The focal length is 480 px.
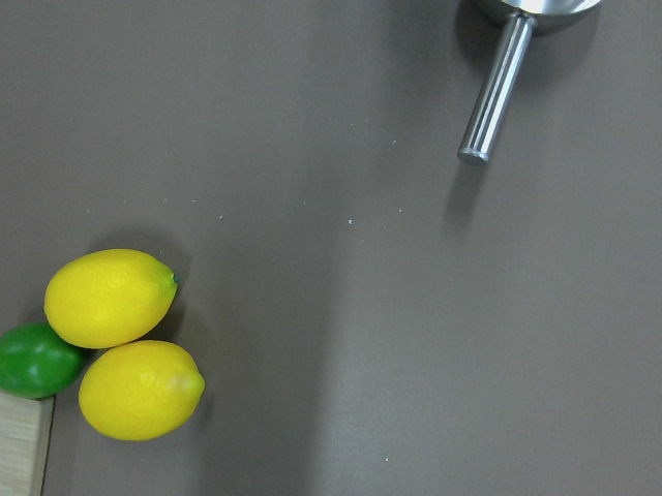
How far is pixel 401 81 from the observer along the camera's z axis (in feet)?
1.14

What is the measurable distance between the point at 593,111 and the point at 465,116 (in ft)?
0.28

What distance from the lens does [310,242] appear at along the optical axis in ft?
1.16

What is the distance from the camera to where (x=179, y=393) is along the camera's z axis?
0.32 meters

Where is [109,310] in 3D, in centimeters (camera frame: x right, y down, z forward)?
(-14.6, 4.2, 31.4)

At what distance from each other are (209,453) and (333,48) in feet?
1.04

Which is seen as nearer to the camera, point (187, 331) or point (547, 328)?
point (547, 328)

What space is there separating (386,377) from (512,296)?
0.11 m

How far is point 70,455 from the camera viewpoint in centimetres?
37.7

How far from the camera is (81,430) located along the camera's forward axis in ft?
1.23

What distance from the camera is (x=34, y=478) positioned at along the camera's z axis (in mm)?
370

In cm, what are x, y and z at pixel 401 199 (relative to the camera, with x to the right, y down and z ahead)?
(5.1, -3.4, 34.7)

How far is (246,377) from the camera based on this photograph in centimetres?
36.1

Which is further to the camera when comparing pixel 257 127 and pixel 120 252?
pixel 257 127

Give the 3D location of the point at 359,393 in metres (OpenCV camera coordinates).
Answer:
(0.020, 0.108, 0.352)

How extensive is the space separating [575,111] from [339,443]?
0.29 metres

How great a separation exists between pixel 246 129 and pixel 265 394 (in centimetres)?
19.9

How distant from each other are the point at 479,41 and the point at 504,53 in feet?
0.18

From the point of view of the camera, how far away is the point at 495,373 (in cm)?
34.1

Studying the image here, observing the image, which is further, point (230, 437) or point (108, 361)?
point (230, 437)

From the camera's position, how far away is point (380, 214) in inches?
13.74
